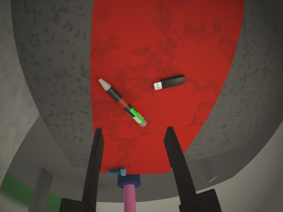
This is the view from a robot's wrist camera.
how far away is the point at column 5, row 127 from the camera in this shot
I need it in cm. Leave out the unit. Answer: 27.7
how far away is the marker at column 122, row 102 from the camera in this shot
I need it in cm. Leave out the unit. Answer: 19.2
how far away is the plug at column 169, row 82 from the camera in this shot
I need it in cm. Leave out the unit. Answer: 18.8
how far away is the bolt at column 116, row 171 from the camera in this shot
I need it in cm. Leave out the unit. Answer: 32.9
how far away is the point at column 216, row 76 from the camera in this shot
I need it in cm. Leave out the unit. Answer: 20.0
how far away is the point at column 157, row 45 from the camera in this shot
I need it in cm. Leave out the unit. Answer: 16.0
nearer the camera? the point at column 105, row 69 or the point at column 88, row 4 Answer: point at column 88, row 4
